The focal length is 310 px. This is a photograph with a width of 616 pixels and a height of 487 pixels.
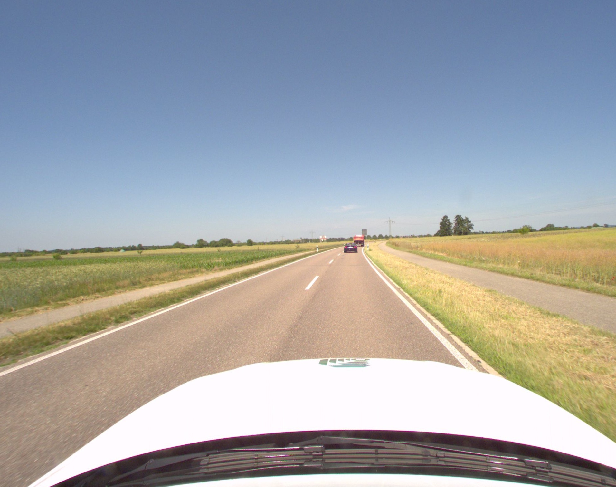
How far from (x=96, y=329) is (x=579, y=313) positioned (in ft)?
33.5

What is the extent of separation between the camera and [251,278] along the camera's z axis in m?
13.5

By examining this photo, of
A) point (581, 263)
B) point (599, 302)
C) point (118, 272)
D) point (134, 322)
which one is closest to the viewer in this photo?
point (134, 322)

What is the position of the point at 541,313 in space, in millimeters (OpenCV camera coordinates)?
(5167, 1530, 6413)

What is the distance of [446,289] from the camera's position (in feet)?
30.8

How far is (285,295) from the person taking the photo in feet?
30.0

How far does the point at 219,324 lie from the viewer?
6.16 m

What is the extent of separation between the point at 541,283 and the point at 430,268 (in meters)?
6.39

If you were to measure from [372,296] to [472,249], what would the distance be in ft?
64.9

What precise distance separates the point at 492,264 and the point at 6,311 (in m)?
22.1

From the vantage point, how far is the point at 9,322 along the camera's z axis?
1027 cm

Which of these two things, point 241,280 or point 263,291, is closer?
point 263,291

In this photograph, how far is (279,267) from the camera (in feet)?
62.8

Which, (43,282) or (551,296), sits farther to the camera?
(43,282)

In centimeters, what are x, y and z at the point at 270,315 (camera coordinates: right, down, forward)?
(-75, 149, 672)

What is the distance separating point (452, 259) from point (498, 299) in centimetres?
1723

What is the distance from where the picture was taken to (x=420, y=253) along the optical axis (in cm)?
3498

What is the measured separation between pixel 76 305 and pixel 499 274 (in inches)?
721

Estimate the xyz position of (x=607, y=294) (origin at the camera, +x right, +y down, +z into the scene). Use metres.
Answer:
(8.93, 1.50, 8.43)

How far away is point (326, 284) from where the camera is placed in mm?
11260

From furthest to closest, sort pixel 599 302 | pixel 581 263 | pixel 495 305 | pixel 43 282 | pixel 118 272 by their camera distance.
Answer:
pixel 118 272 > pixel 43 282 > pixel 581 263 > pixel 599 302 > pixel 495 305

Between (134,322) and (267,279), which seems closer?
(134,322)

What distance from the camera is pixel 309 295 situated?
29.9 feet
